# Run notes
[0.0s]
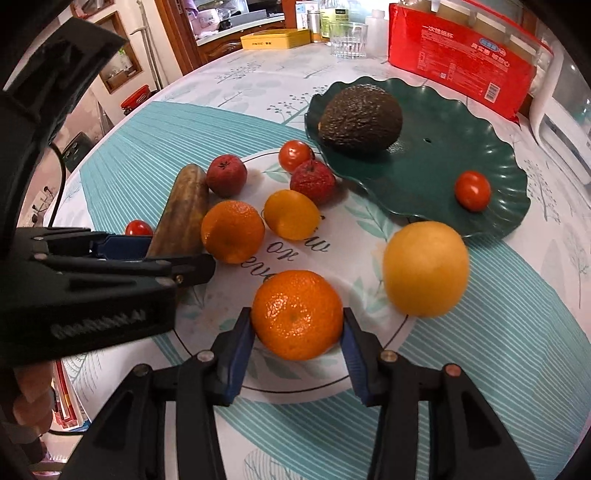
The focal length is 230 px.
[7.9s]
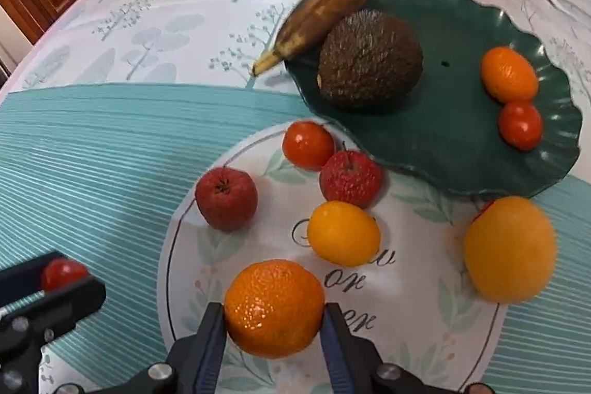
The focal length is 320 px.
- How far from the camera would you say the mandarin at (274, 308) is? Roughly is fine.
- The camera depth at the mandarin at (274, 308) is 108 mm.
